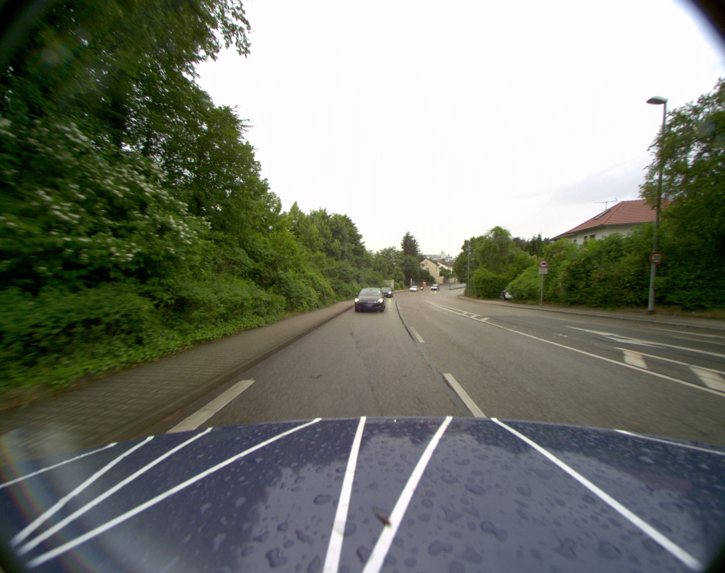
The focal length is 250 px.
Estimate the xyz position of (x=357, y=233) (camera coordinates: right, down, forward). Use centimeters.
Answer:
(-143, -1204, 5465)

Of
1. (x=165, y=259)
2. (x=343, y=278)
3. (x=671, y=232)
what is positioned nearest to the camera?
(x=165, y=259)

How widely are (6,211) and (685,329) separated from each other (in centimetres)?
1888

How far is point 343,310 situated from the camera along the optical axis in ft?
51.5

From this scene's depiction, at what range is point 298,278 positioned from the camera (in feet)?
46.2

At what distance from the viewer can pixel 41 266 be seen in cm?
381

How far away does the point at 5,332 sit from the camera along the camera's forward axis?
308 centimetres

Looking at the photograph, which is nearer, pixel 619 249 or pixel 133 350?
pixel 133 350

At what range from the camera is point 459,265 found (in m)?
59.0

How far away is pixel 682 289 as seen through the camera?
38.1 feet

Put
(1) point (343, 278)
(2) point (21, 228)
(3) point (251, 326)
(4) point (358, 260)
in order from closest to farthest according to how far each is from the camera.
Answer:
(2) point (21, 228) → (3) point (251, 326) → (1) point (343, 278) → (4) point (358, 260)

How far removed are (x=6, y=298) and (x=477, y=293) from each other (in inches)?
1652

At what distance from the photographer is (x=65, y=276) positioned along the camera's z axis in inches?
172

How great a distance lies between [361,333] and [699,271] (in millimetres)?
15331

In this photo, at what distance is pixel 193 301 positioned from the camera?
6.16 m

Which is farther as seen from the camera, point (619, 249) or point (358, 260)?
point (358, 260)

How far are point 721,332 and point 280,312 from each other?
52.2ft

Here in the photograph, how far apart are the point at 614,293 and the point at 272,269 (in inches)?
763

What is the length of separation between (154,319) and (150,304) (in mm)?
417

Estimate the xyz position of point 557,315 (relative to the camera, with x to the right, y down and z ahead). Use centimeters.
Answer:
(1216, 162, 1604)

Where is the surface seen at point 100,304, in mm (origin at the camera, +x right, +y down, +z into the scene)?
(-4270, 252, 4131)

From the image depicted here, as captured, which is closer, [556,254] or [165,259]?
[165,259]

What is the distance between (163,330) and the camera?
5.77 m
